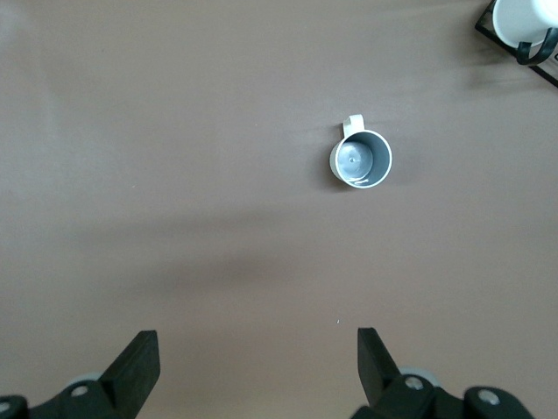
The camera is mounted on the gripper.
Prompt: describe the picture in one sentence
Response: A wrist camera view looks down at a plain beige-grey surface with a small white mug, another white item with a black handle at the top right corner, and two black gripper fingers along the bottom edge.

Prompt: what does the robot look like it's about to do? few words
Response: probably pick up a mug

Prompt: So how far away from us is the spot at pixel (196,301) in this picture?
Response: 62.8 cm from the camera.

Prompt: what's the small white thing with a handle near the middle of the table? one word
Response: mug

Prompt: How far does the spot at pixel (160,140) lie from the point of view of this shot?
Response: The depth is 59.2 cm.

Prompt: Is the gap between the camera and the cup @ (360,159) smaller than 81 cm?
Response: Yes.

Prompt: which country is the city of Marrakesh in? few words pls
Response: Morocco, in North Africa

